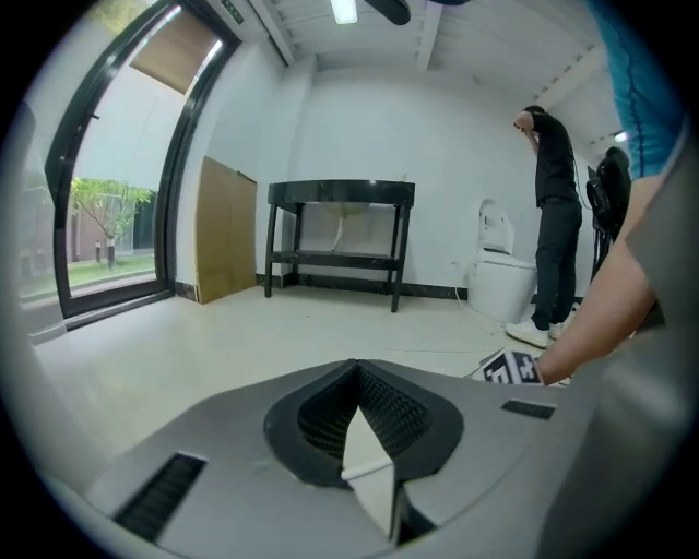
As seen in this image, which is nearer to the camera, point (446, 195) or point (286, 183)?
point (286, 183)

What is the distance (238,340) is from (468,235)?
1948 mm

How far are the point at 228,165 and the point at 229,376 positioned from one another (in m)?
1.463

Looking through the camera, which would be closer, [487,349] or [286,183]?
[487,349]

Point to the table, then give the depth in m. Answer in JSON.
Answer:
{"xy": [340, 235], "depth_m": 1.351}

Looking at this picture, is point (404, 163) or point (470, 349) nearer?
point (470, 349)

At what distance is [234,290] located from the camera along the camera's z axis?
1.195 metres

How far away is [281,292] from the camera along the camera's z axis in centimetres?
137.5

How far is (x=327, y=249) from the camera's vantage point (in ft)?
5.145

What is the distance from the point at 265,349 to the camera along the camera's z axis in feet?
1.880

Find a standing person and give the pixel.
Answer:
(557, 219)

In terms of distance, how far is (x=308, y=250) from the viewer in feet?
5.159

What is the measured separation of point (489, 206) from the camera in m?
1.263

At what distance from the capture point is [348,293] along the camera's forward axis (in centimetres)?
154.3

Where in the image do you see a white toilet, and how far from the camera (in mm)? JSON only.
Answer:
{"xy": [497, 263], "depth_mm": 997}

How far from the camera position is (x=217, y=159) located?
85.8 cm

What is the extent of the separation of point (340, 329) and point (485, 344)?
0.771m

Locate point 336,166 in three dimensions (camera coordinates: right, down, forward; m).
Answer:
(-0.157, -1.088, 1.439)

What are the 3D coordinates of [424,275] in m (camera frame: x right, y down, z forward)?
(0.697, -0.010, 1.530)

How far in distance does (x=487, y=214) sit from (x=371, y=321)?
59.28 inches
